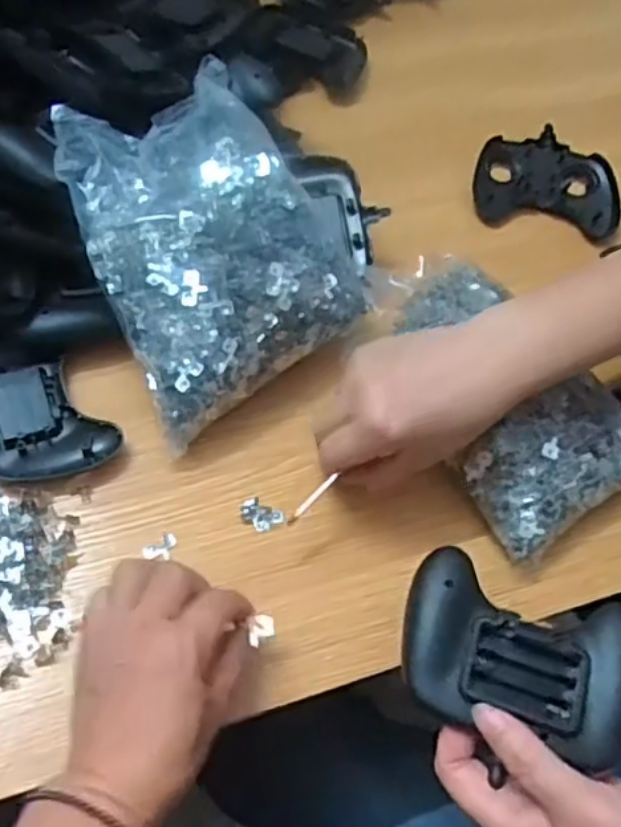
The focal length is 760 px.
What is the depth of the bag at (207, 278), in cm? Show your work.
Edge pixels: (53, 106), (200, 435)
Physical size ≈ 23.5 cm
Size in the image = √((200 - 53)² + (435 - 106)²) = 360 px
Depth = focal length · physical size / size in the image = 760 · 23.5 / 360 = 49.6 cm
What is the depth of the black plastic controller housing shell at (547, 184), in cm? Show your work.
Edge pixels: (471, 183), (618, 184)
Physical size ≈ 12.2 cm
Size in the image = √((618 - 471)² + (184 - 183)²) = 147 px
Depth = focal length · physical size / size in the image = 760 · 12.2 / 147 = 63.1 cm
